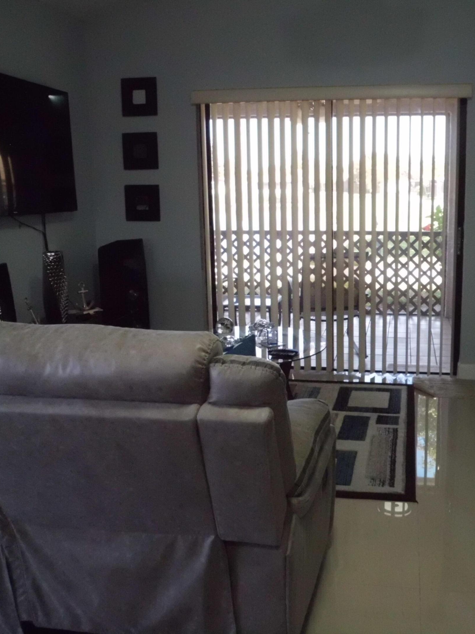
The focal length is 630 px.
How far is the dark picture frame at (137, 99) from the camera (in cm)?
438.9
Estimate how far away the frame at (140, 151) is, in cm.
446.3
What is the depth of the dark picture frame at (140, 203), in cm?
453.5
